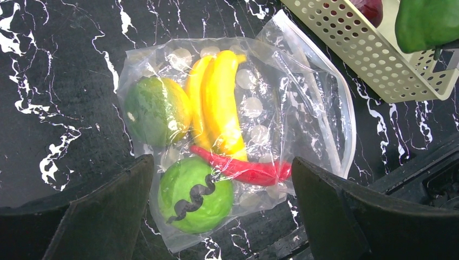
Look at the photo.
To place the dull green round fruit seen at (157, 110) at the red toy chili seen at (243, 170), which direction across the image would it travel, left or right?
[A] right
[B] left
A
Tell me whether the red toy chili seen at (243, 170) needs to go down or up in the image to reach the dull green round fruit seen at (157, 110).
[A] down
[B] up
B
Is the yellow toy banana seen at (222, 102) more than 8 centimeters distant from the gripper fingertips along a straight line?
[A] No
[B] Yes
B
